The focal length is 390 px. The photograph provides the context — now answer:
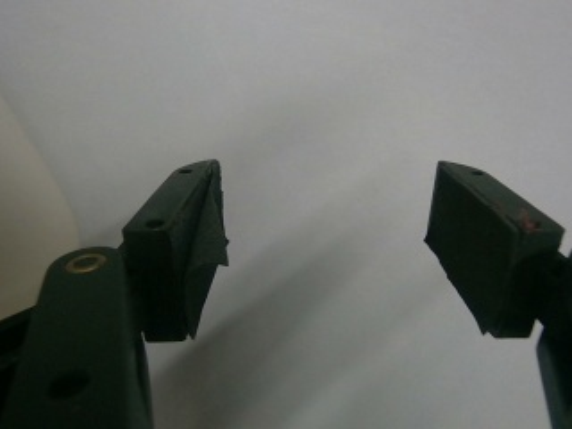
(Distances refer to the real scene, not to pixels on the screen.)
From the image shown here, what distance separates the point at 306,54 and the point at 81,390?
143 millimetres

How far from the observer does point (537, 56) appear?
17.2 cm

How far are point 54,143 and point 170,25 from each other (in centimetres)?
6.4

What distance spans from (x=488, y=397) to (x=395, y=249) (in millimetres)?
58

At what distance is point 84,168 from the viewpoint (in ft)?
0.445

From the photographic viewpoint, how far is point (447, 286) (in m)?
0.136

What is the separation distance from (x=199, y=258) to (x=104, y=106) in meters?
0.086

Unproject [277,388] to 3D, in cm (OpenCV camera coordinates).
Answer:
(-0.2, 5.4, 12.1)

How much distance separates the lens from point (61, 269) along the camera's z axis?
73 mm

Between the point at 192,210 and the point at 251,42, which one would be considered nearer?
the point at 192,210

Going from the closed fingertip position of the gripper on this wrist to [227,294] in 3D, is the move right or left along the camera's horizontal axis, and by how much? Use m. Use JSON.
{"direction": "left", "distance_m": 0.030}

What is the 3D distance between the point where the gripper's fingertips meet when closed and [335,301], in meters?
0.041

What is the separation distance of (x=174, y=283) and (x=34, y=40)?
0.126m

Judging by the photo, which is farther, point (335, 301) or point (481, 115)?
point (481, 115)

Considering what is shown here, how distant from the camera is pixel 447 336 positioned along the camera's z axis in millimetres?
130

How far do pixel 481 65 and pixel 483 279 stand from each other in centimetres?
12.4

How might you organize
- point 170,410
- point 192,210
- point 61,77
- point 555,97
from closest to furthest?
point 192,210
point 170,410
point 61,77
point 555,97

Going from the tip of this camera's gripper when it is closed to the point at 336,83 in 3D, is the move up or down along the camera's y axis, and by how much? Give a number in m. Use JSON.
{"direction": "up", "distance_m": 0.049}

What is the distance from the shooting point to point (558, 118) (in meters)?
0.163

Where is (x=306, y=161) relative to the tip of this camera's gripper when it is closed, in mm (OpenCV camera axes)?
(-3, -15, 38)

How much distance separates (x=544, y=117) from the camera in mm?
163

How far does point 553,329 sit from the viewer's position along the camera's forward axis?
7.0 centimetres

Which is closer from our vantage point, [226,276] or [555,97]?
[226,276]

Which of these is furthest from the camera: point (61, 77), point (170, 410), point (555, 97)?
point (555, 97)

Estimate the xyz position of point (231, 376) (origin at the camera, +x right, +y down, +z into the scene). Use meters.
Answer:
(-0.017, 0.050, 0.120)

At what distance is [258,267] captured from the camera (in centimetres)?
13.1

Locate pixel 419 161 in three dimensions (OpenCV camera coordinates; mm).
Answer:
(52, -21, 150)
